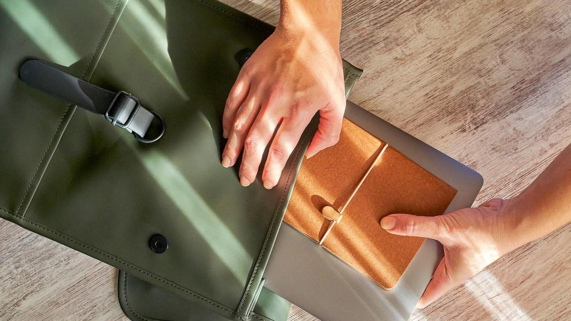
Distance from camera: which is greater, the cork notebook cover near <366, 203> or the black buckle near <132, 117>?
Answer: the cork notebook cover
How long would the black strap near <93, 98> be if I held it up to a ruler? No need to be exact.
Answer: ~6 inches
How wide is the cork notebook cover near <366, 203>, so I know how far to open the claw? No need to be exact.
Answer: ~6 inches
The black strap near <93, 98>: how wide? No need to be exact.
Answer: ~1 inch
